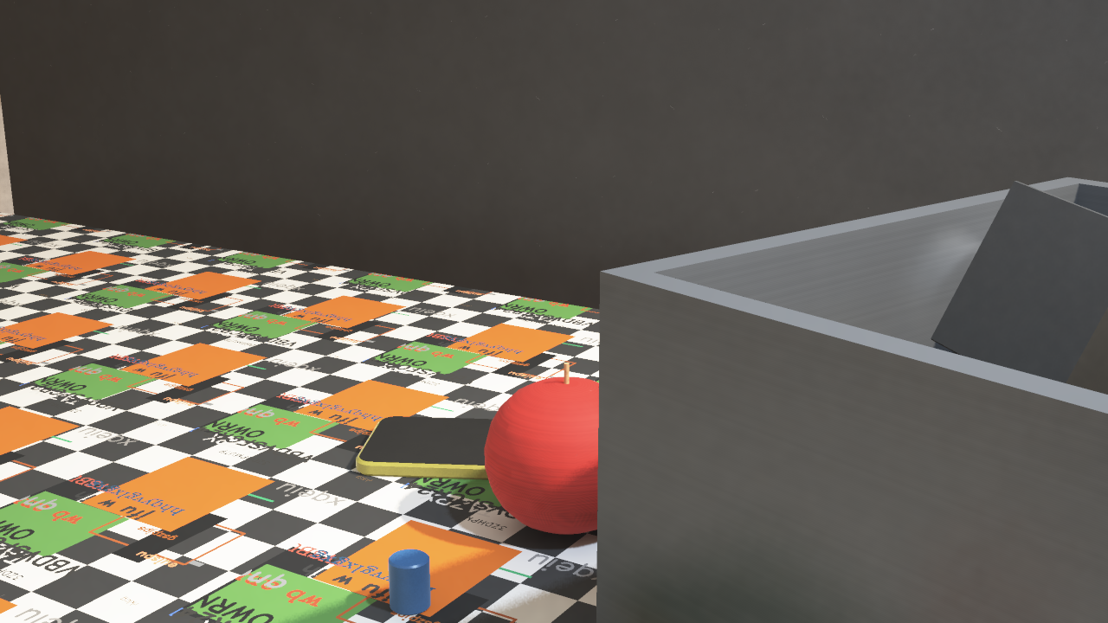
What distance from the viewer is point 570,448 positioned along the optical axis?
581mm

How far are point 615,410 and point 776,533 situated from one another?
0.249 ft

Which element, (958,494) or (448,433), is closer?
(958,494)

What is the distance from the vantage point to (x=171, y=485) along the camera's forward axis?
675mm

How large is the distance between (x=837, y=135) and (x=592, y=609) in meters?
0.529

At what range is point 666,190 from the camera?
3.441 ft

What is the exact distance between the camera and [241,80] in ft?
4.174

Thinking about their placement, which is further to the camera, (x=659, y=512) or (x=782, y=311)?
(x=659, y=512)

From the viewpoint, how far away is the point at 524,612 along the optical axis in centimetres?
54.5

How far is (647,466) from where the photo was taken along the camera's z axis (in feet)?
1.393

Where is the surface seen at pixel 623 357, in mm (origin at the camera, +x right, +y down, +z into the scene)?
(23, 16, 425)

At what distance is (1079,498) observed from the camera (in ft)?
0.994

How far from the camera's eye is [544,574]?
0.579 meters

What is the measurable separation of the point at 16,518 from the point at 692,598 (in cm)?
38.4

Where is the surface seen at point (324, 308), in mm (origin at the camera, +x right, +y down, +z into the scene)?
(-185, -2, 1016)

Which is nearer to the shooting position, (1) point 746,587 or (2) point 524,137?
(1) point 746,587

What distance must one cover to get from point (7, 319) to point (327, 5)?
0.419 m
